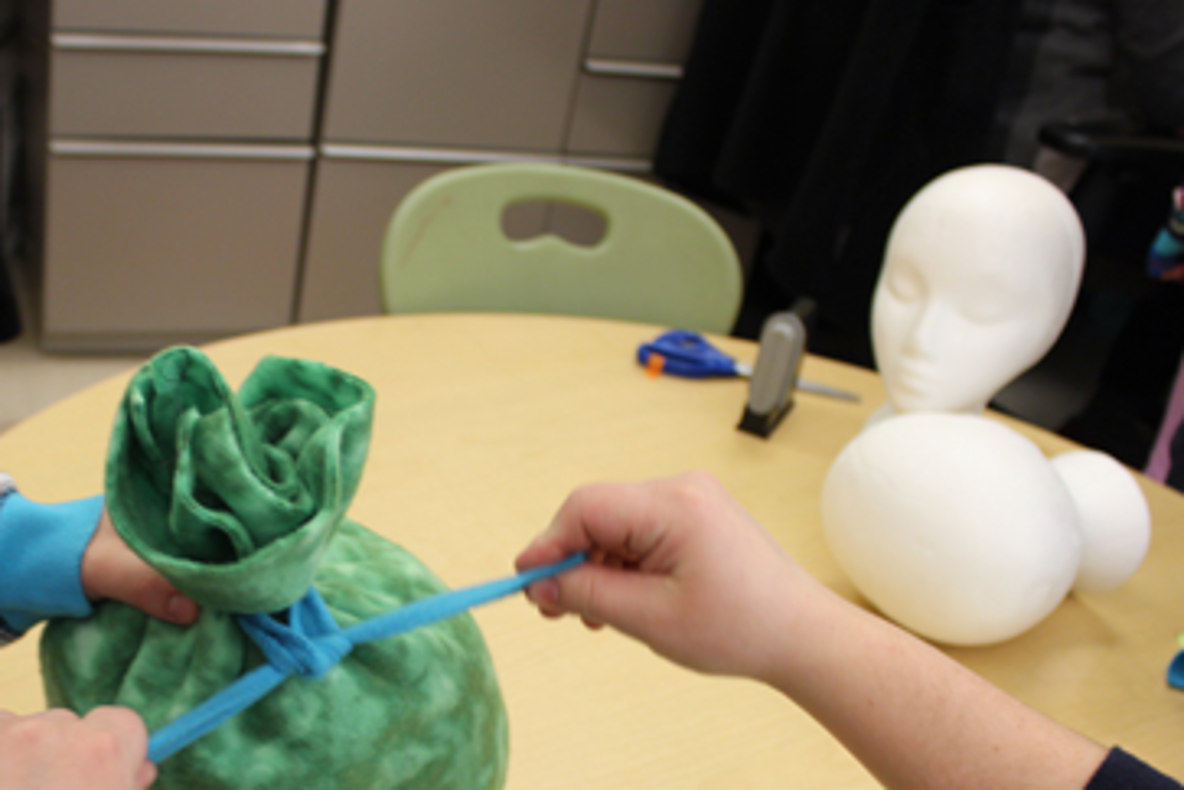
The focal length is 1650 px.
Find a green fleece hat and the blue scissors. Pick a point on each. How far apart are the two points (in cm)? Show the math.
Green fleece hat: pixel (301, 749), depth ≈ 65.1 cm
Blue scissors: pixel (709, 363), depth ≈ 144.3 cm
Difference in the image plane ≈ 41.7 cm
Depth difference = 144.3 - 65.1 = 79.2 cm
Total distance = √(difference in the image plane² + depth difference²) = √(41.7² + 79.2²) = 89.5 cm
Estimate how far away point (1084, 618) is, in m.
1.168
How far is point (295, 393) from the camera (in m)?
0.678
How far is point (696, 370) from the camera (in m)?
1.445
